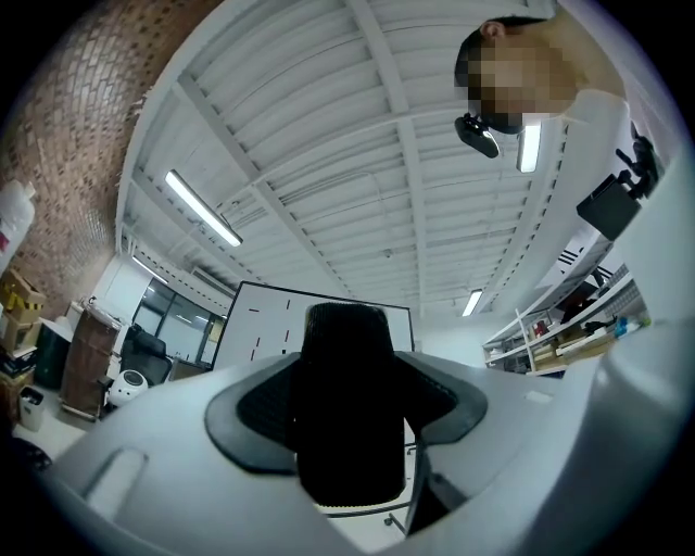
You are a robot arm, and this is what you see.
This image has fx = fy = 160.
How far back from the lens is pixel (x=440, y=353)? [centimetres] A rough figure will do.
355cm
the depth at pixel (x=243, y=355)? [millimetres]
767mm
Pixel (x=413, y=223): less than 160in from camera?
yes
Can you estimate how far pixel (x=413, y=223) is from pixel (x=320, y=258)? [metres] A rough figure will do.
1.49m
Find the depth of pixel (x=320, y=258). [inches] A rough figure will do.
104in
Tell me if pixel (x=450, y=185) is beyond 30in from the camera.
yes
